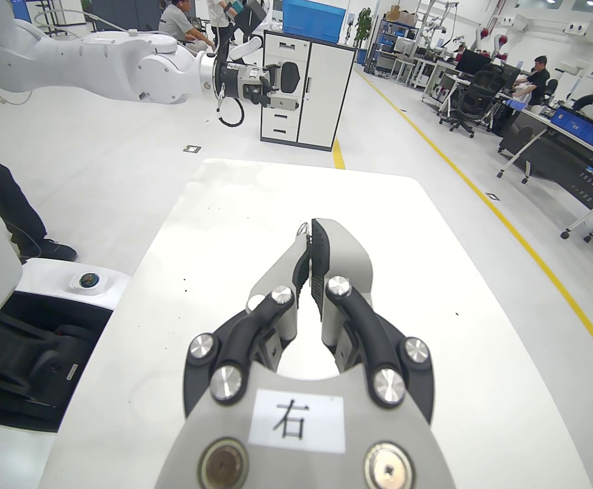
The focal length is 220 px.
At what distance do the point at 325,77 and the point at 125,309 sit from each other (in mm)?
2247

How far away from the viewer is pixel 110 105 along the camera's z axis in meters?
2.612

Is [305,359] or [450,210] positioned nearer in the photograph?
[305,359]

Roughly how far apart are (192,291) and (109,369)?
130mm

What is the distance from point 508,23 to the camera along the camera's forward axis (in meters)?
4.249

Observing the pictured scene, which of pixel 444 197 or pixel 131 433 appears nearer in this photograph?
pixel 131 433

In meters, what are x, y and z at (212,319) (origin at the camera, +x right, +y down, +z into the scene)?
(-0.118, 0.114, 0.294)

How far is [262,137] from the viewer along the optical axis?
2304 millimetres

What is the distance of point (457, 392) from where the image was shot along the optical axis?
0.259m

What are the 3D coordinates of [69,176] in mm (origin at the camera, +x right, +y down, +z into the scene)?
(-1773, -453, 1533)

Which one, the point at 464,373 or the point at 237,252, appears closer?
the point at 464,373

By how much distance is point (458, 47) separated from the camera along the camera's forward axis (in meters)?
4.460

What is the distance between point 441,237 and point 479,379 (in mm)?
273

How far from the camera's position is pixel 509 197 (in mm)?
2232

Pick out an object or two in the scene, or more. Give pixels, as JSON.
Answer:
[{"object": "small silver key", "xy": [301, 228]}]

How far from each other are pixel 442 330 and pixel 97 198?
6.455 feet

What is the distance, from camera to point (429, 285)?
37.0 centimetres

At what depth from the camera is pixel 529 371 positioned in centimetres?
28.1
